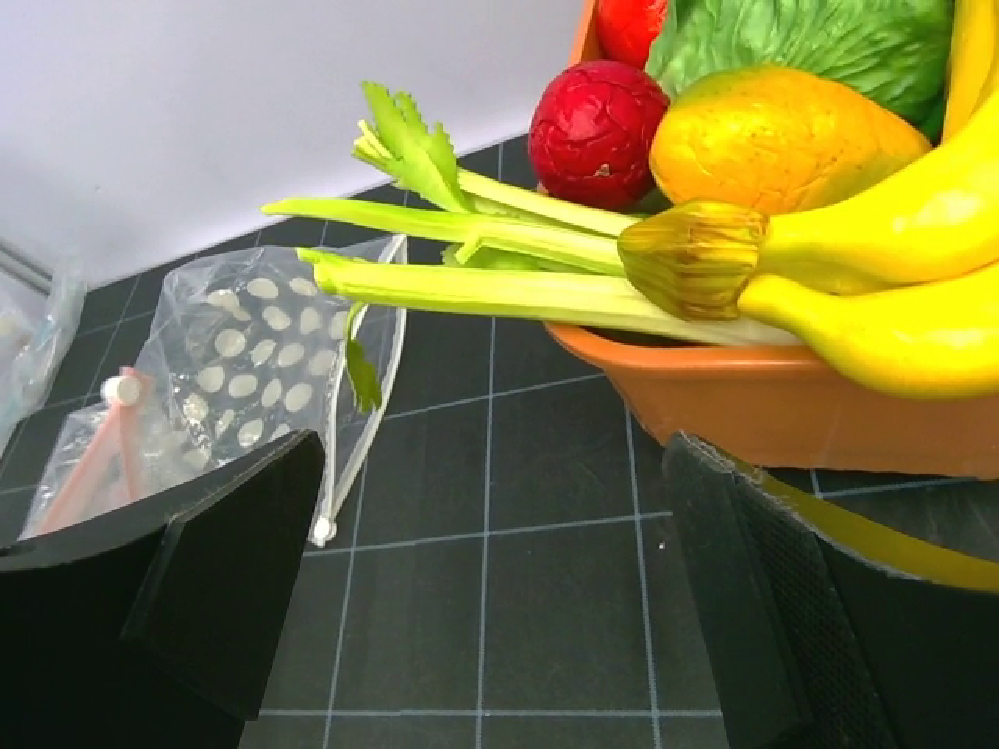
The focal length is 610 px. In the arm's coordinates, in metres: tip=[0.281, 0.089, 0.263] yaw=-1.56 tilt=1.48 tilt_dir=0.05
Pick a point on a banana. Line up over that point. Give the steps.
Banana: at (921, 342)
Going straight down, the gripper lands at: (683, 635)
Error right in the image ≈ 0.107 m
Error up in the image ≈ 0.031 m
Image right, in the arm's axes = (cos(yaw), sin(yaw)) = (cos(-1.56), sin(-1.56)) = (0.011, -1.000)
Image up, in the arm's axes = (-sin(yaw), cos(yaw)) = (1.000, 0.011)
Move = error right × image right + error up × image up = 0.107 × (0.011, -1.000) + 0.031 × (1.000, 0.011) = (0.032, -0.107) m
Target = tip + move = (0.281, 0.089) + (0.032, -0.107) = (0.313, -0.018) m
Distance to move = √(0.032² + (-0.107)²) = 0.112 m
Already lined up (within 0.02 m)? 0.112 ≥ 0.02, so no
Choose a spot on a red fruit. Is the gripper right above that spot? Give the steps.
Red fruit: at (598, 116)
Going straight down, the gripper lands at: (683, 635)
Error right in the image ≈ 0.032 m (measured parallel to the ground, though from here the point appears left of the landing spot)
Error up in the image ≈ 0.167 m
Image right, in the arm's axes = (cos(yaw), sin(yaw)) = (cos(-1.56), sin(-1.56)) = (0.011, -1.000)
Image up, in the arm's axes = (-sin(yaw), cos(yaw)) = (1.000, 0.011)
Move = error right × image right + error up × image up = 0.032 × (0.011, -1.000) + 0.167 × (1.000, 0.011) = (0.167, -0.030) m
Target = tip + move = (0.281, 0.089) + (0.167, -0.030) = (0.448, 0.059) m
Distance to move = √(0.167² + (-0.030)²) = 0.170 m
Lined up (within 0.02 m)? 0.170 ≥ 0.02, so no
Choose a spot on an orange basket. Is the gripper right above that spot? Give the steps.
Orange basket: at (771, 406)
Going straight down, the gripper lands at: (683, 635)
Error right in the image ≈ 0.071 m
Error up in the image ≈ 0.065 m
Image right, in the arm's axes = (cos(yaw), sin(yaw)) = (cos(-1.56), sin(-1.56)) = (0.011, -1.000)
Image up, in the arm's axes = (-sin(yaw), cos(yaw)) = (1.000, 0.011)
Move = error right × image right + error up × image up = 0.071 × (0.011, -1.000) + 0.065 × (1.000, 0.011) = (0.066, -0.070) m
Target = tip + move = (0.281, 0.089) + (0.066, -0.070) = (0.347, 0.019) m
Distance to move = √(0.066² + (-0.070)²) = 0.096 m
Lined up (within 0.02 m)? 0.096 ≥ 0.02, so no
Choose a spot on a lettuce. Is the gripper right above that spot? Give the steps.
Lettuce: at (885, 47)
Going straight down, the gripper lands at: (683, 635)
Error right in the image ≈ 0.143 m
Error up in the image ≈ 0.170 m
Image right, in the arm's axes = (cos(yaw), sin(yaw)) = (cos(-1.56), sin(-1.56)) = (0.011, -1.000)
Image up, in the arm's axes = (-sin(yaw), cos(yaw)) = (1.000, 0.011)
Move = error right × image right + error up × image up = 0.143 × (0.011, -1.000) + 0.170 × (1.000, 0.011) = (0.172, -0.141) m
Target = tip + move = (0.281, 0.089) + (0.172, -0.141) = (0.453, -0.052) m
Distance to move = √(0.172² + (-0.141)²) = 0.222 m
Lined up (within 0.02 m)? 0.222 ≥ 0.02, so no
